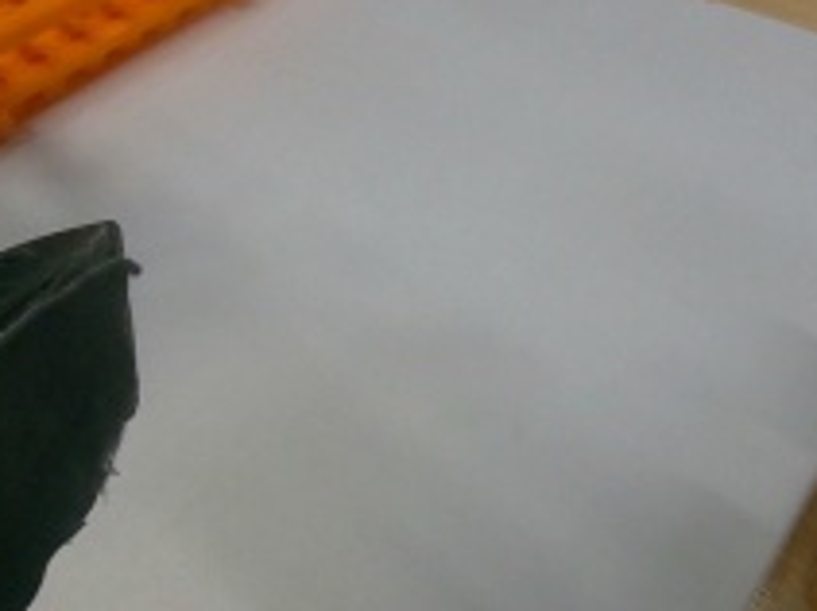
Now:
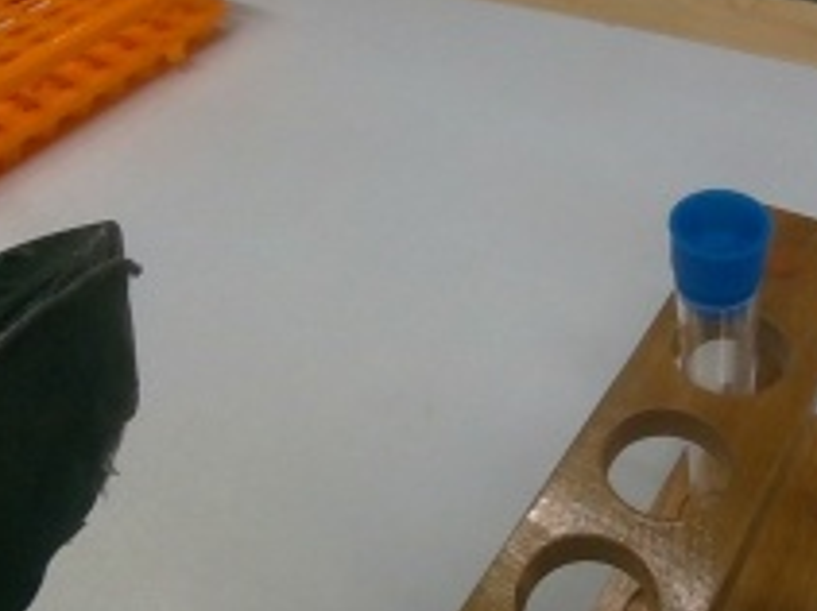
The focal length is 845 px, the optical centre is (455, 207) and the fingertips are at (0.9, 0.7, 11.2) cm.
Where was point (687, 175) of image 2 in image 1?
[796, 188]
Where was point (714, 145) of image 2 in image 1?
out of view
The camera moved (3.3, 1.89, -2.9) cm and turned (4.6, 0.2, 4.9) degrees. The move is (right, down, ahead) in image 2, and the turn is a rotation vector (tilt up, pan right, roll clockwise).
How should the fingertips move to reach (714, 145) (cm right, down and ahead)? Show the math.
In image 1: out of view, so can't triangulate
Estimated depth ≈ 35.5 cm
Right of the camera = (x - centre x) * depth / focal length = (714 - 455) * 35.5 / 845 = 10.9 cm
Down from the camera = (y - centre y) * depth / focal length = (145 - 207) * 35.5 / 845 = -2.6 cm
Offset = (right, down, depth) - fingertips = (10.9, -2.6, 35.5) - (0.9, 0.7, 11.2) = (10.0, -3.3, 24.3) cm
Would the fingertips close on that exact spot? no
